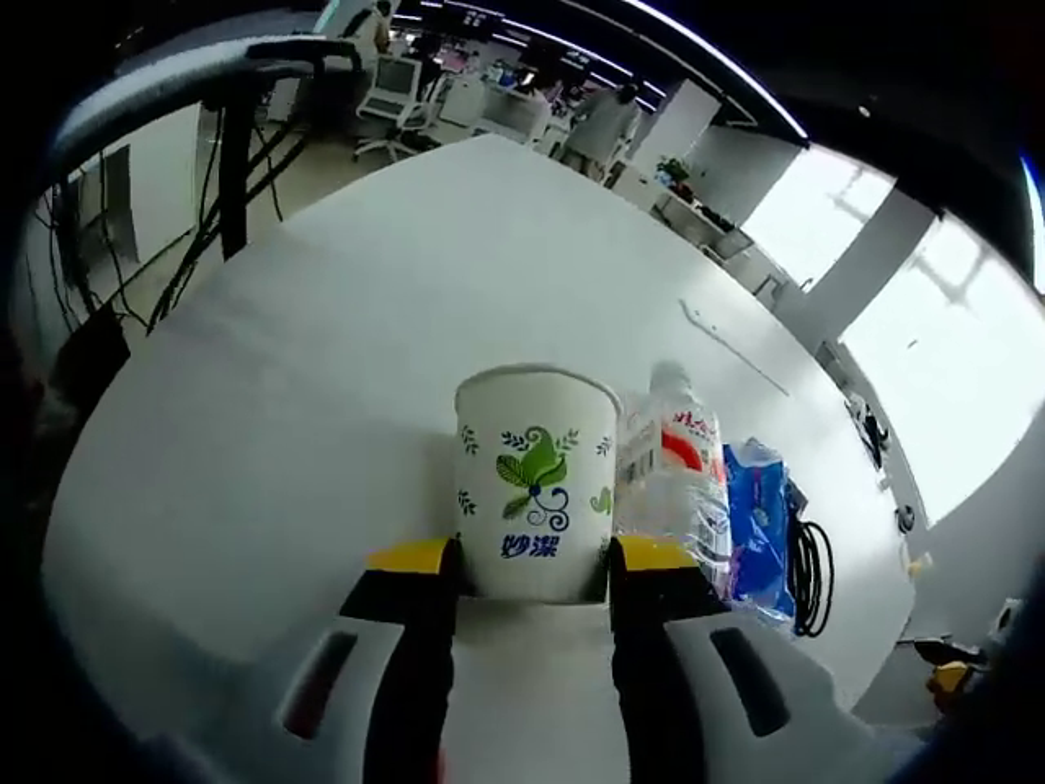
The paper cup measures 0.052 m across.
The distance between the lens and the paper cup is 0.108 m.
